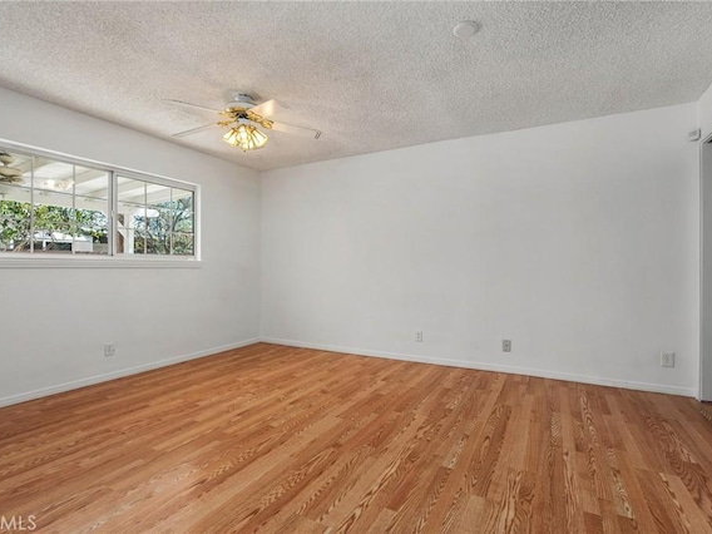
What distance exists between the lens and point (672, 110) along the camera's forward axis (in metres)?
3.04

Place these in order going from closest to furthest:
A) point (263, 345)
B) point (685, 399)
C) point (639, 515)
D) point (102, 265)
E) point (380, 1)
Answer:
point (639, 515) < point (380, 1) < point (685, 399) < point (102, 265) < point (263, 345)

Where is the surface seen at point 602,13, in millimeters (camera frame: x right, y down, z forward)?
(1410, -1450, 1951)

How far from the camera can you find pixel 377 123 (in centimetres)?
357

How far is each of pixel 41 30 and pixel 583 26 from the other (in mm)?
3303

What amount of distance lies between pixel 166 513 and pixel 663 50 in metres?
3.92

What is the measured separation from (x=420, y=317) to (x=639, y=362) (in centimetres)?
213

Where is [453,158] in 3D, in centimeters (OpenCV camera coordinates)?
(112, -124, 399)

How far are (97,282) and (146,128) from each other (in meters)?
1.65

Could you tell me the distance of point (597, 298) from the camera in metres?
3.30

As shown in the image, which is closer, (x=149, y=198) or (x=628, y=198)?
(x=628, y=198)

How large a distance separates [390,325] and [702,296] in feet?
9.66

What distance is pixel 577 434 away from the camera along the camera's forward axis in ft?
7.49

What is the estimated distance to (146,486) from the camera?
183 cm

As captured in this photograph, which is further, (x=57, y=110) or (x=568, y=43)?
(x=57, y=110)

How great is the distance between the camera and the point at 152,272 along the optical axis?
4.03 metres

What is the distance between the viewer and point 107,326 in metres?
3.62

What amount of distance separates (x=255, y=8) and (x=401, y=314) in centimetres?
327

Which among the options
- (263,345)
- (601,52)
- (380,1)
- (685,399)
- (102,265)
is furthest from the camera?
(263,345)

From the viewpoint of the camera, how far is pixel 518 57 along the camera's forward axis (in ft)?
7.85

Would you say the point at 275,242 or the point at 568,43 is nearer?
the point at 568,43

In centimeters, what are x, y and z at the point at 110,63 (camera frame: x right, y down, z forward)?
(-174, -145, 257)

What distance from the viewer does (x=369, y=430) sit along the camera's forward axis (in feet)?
7.90
